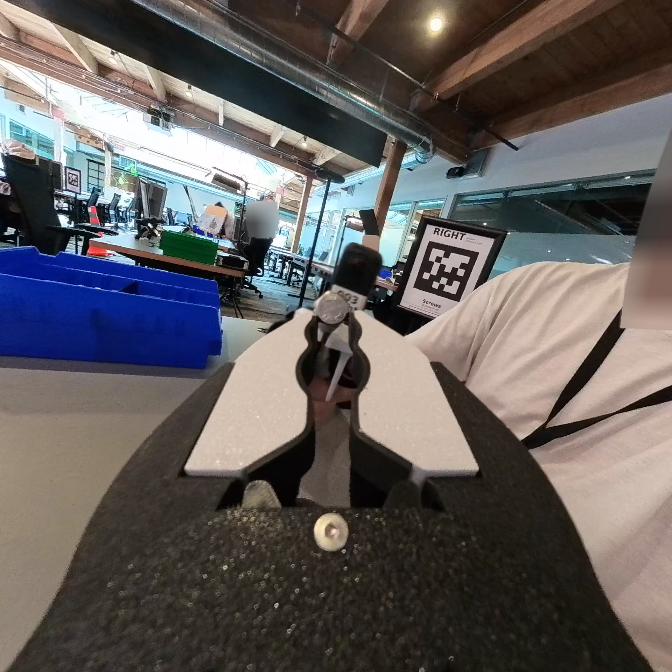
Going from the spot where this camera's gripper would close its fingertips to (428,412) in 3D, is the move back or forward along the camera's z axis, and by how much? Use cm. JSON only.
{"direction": "back", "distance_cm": 6.7}

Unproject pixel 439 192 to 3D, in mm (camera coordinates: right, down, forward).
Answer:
(1750, -2425, 4771)

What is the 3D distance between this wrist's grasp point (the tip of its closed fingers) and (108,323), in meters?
0.356

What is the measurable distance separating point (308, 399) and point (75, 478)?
10.05 inches

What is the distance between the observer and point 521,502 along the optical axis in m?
0.057

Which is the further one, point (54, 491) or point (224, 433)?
point (54, 491)

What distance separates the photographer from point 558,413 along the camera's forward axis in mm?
349

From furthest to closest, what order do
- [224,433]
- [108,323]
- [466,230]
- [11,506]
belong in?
[466,230], [108,323], [11,506], [224,433]

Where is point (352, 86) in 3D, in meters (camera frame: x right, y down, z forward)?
(0.187, -2.872, 3.243)

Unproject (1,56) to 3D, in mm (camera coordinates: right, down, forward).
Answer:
(-5286, -4422, 4461)

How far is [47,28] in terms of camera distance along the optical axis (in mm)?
4061

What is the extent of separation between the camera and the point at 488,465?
0.064m

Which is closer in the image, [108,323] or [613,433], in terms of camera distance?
[613,433]

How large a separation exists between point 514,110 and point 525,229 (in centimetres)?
151.0

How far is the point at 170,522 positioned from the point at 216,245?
1771 mm

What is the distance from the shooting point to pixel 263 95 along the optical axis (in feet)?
11.364

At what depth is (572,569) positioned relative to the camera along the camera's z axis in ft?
0.157

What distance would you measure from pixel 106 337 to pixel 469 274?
85.4 cm

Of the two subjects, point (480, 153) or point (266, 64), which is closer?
point (266, 64)

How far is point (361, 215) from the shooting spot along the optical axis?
2.562m

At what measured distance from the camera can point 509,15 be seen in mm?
2546

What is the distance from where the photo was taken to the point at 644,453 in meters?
0.278

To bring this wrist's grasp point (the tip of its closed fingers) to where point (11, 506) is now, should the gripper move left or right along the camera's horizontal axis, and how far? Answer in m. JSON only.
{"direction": "left", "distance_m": 0.217}

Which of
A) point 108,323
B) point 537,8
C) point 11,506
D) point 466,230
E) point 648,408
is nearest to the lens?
point 11,506

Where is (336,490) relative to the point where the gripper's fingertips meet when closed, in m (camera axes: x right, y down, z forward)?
(0.002, 0.158, 0.128)

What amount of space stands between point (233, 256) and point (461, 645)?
76.42 inches
